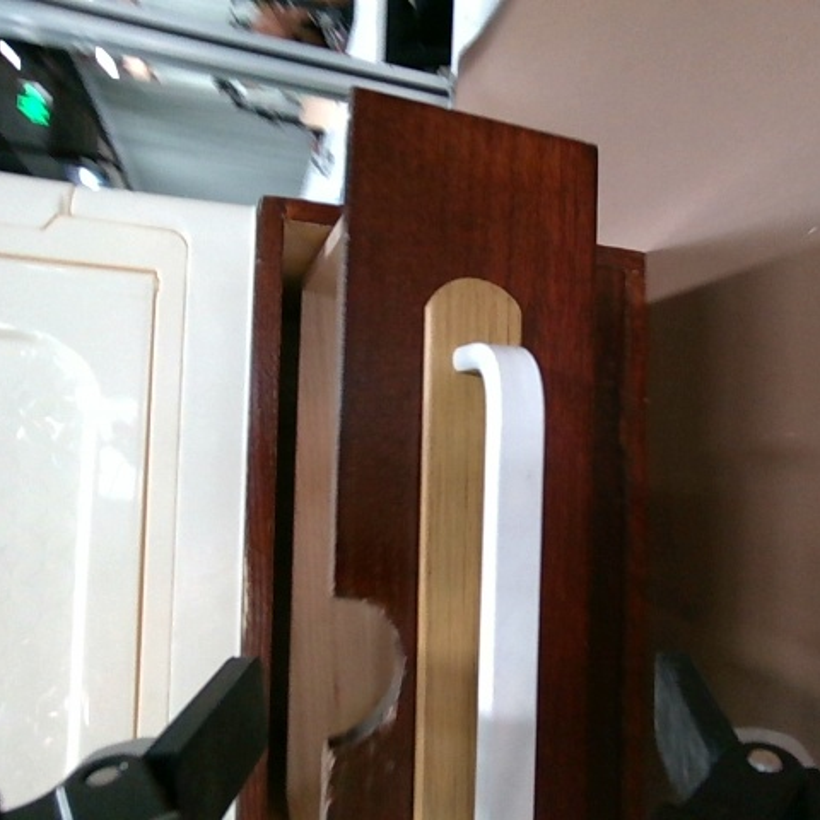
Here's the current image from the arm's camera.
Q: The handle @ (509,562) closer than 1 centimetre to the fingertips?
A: no
